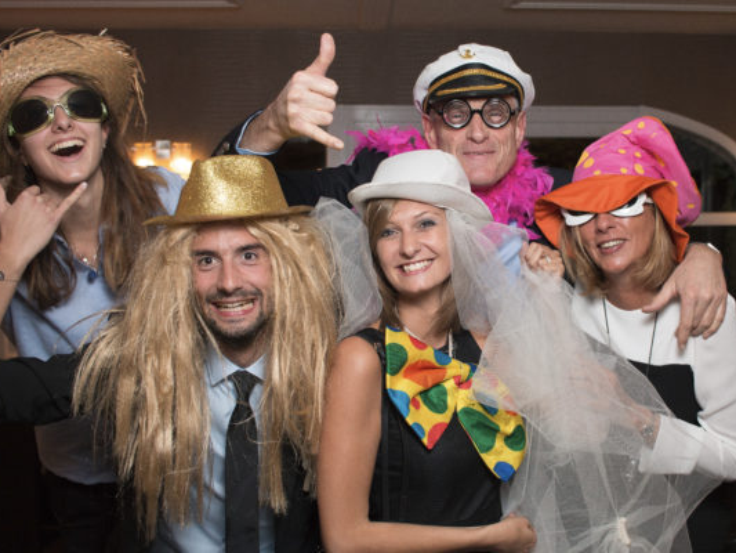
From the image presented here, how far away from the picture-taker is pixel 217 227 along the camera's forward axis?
1625 millimetres

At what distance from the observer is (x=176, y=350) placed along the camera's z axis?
5.27 ft

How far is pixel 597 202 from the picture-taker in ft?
5.67

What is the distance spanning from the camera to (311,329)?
162cm

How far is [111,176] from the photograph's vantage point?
2.00 meters

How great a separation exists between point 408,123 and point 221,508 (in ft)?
14.3

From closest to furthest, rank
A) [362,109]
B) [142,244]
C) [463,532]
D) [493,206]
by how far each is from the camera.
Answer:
[463,532], [142,244], [493,206], [362,109]

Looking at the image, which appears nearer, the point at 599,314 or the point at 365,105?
the point at 599,314

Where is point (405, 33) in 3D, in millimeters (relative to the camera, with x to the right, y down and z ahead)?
(289, -1877, 5566)

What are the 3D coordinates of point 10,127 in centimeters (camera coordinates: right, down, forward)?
(-93, -39, 185)

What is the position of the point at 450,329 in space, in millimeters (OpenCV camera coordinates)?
(191, 123, 1659)

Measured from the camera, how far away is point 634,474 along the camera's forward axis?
5.03 feet

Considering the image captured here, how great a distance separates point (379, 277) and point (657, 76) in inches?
197

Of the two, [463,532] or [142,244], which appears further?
[142,244]

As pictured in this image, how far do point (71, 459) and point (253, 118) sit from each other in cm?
108

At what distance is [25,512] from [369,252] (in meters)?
2.35

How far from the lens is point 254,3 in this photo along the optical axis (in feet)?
16.3

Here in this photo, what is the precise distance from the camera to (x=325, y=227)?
1752 millimetres

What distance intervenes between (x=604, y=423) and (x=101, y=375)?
1.10 meters

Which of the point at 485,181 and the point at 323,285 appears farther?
the point at 485,181

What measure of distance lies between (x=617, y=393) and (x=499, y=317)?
297 millimetres

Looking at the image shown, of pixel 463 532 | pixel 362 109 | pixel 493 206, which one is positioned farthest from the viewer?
pixel 362 109

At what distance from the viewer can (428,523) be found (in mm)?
1484
